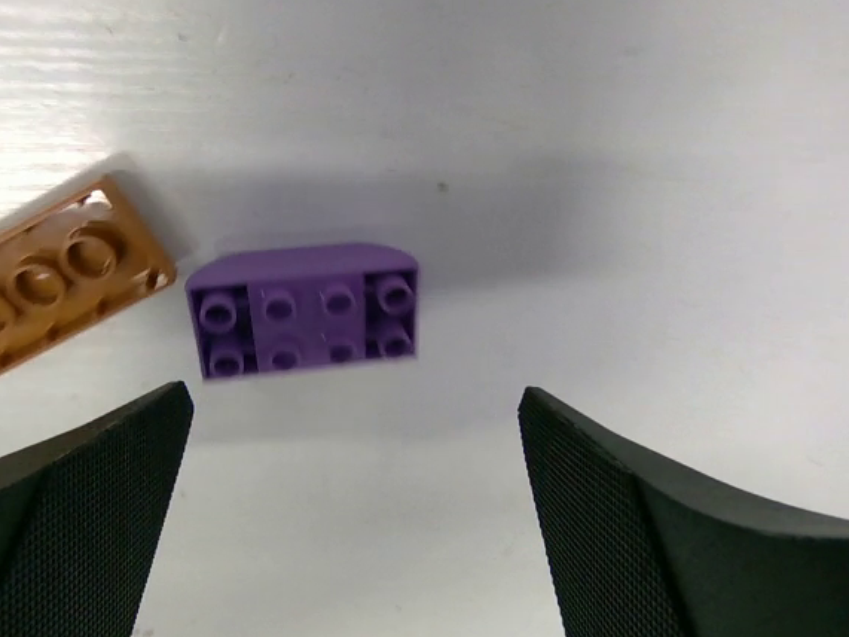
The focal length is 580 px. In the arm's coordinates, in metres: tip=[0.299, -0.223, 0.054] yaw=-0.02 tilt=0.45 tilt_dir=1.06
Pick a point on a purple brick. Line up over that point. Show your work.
Purple brick: pixel (304, 314)
Going straight down, the gripper lands at: (339, 351)
Offset right in the picture ≈ -0.009 m
Offset up in the picture ≈ 0.012 m
Picture right, in the arm's axes = (cos(yaw), sin(yaw)) = (cos(-0.02), sin(-0.02)) = (1.000, -0.020)
Picture up, in the arm's axes = (-sin(yaw), cos(yaw)) = (0.020, 1.000)
Move = offset right × picture right + offset up × picture up = -0.009 × (1.000, -0.020) + 0.012 × (0.020, 1.000) = (-0.009, 0.012) m
New position = tip + move = (0.299, -0.223) + (-0.009, 0.012) = (0.290, -0.211) m
Distance to move = √((-0.009)² + 0.012²) = 0.015 m
Lined up to begin with (within 0.02 m)? 0.015 < 0.02, so yes
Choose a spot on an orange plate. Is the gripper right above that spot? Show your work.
Orange plate: pixel (36, 277)
Going straight down, the gripper lands at: (339, 351)
Offset right in the picture ≈ -0.080 m
Offset up in the picture ≈ 0.022 m
Picture right, in the arm's axes = (cos(yaw), sin(yaw)) = (cos(-0.02), sin(-0.02)) = (1.000, -0.020)
Picture up, in the arm's axes = (-sin(yaw), cos(yaw)) = (0.020, 1.000)
Move = offset right × picture right + offset up × picture up = -0.080 × (1.000, -0.020) + 0.022 × (0.020, 1.000) = (-0.080, 0.024) m
New position = tip + move = (0.299, -0.223) + (-0.080, 0.024) = (0.219, -0.199) m
Distance to move = √((-0.080)² + 0.024²) = 0.084 m
Lined up (within 0.02 m)? 0.084 ≥ 0.02, so no
